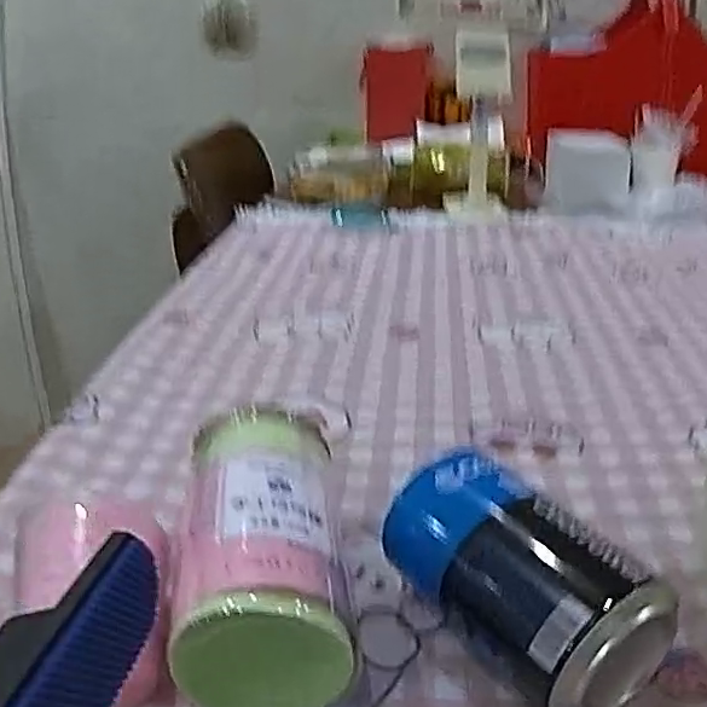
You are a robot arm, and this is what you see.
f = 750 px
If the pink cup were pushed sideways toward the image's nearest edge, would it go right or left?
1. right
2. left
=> 2
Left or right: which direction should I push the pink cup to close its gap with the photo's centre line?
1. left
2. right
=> 2
